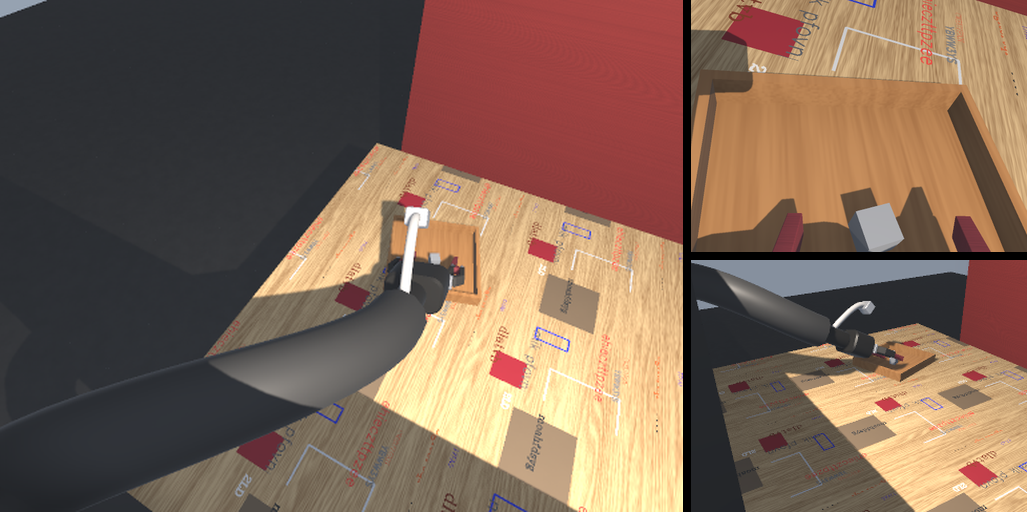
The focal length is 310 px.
If I'm looking through this camera, how far away is the block at (875, 230) (centimetres)? Answer in a sentence.
=> The camera is separated from the block at (875, 230) by 13.7 centimeters.
Kindly provide the distance between the tray at (835, 174) and the surface at (924, 200). (in centimetres) Answer in a sentence.
=> The distance from the tray at (835, 174) to the surface at (924, 200) is 5.1 centimeters.
The tray at (835, 174) — depth (centimetres)? Answer in a sentence.
=> Looking through the camera, the tray at (835, 174) is about 16.8 centimeters away.
Given 50 centimeters, is the surface at (1021, 35) nearer the camera than that?
=> yes
ok so the surface at (875, 106) and the surface at (827, 158), which one is further away from the camera in this shot
Answer in a sentence.
=> Checking the surface at (875, 106) against the surface at (827, 158), the farther from the camera turns out to be the surface at (875, 106).
What's the range from the camera to the surface at (781, 115) (centimetres)? Answer in a sentence.
=> In camera coordinates, the surface at (781, 115) has a depth of 18.3 centimeters.
What depth would a depth sensor at the camera report for the surface at (980, 177) (centimetres)? Answer in a sentence.
=> The distance from the camera to the surface at (980, 177) is 18.4 centimeters.
Guess how far the surface at (924, 200) is from the lens. (in centimetres) Answer in a sentence.
=> The surface at (924, 200) appears at a camera distance of 17.2 centimeters.
